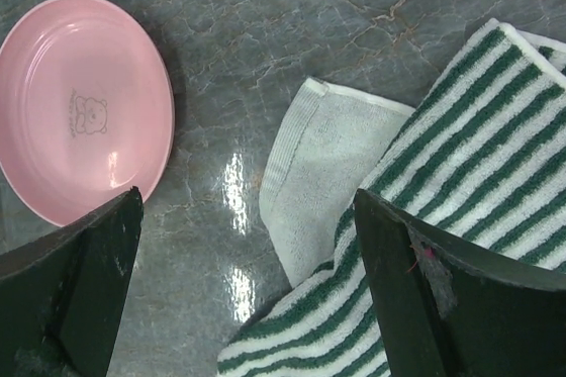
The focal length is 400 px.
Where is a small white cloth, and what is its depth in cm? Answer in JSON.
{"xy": [331, 176], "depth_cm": 27.8}
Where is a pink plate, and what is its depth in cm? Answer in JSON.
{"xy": [81, 118], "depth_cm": 35.9}
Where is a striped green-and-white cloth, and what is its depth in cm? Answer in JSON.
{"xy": [477, 206], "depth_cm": 24.3}
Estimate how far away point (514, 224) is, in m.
0.238
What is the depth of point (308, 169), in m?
0.284
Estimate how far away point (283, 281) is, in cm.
31.0
